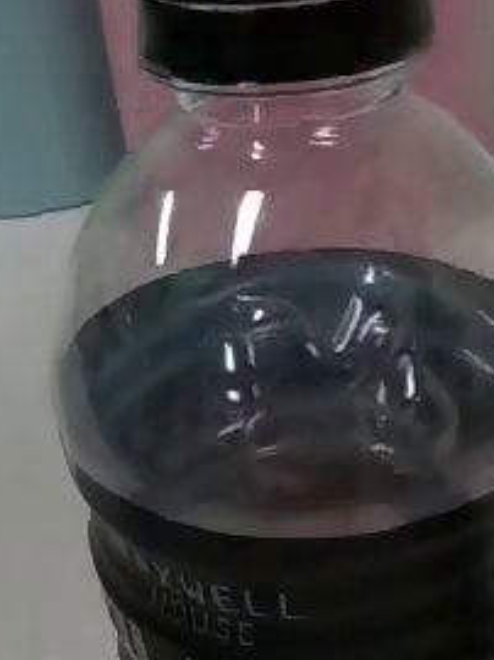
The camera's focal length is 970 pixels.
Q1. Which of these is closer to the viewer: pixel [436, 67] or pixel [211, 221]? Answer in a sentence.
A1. Between pixel [436, 67] and pixel [211, 221], the one that comes first in depth is pixel [211, 221].

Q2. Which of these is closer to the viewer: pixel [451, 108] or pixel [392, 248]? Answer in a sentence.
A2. Between pixel [451, 108] and pixel [392, 248], the one that comes first in depth is pixel [392, 248].

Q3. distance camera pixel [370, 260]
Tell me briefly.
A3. The camera's distance to pixel [370, 260] comes out to 11.1 cm.

